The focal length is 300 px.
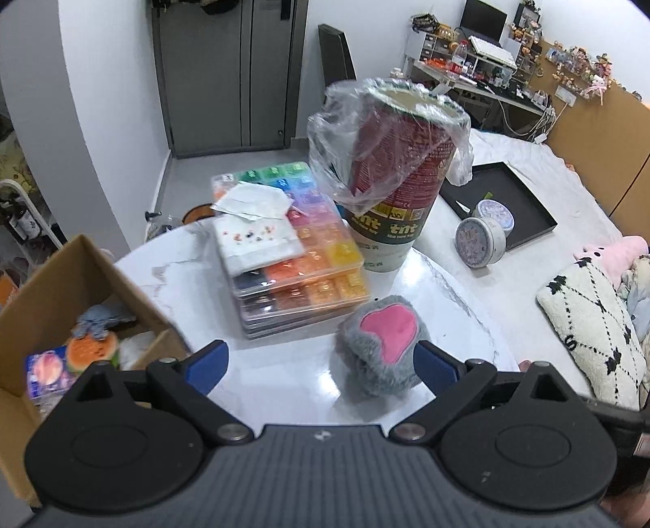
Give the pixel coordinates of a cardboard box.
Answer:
(53, 293)

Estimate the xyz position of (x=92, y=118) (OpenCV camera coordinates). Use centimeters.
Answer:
(-67.6, -45.2, 61.3)

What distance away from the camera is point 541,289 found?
2.356ft

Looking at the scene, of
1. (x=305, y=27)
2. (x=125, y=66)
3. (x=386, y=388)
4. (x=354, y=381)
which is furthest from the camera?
(x=305, y=27)

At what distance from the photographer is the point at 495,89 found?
4.169 feet

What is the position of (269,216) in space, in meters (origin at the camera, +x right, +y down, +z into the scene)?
(-0.053, -0.056, 0.302)

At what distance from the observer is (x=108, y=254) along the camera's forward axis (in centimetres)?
77.6

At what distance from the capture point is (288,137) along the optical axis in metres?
1.73

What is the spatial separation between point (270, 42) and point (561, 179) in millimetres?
1720

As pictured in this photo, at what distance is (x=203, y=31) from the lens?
1.08m

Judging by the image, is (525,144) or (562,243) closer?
(562,243)

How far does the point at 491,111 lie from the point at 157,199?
206.7 cm

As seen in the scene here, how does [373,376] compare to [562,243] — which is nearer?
[373,376]

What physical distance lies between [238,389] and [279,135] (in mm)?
1756

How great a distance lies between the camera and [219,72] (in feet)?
4.27

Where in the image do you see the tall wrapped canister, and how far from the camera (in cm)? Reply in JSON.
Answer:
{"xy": [389, 182], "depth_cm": 23.4}

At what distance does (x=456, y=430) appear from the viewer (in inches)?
2.22

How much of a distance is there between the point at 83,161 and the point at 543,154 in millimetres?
2187

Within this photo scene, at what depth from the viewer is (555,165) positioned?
4.259ft
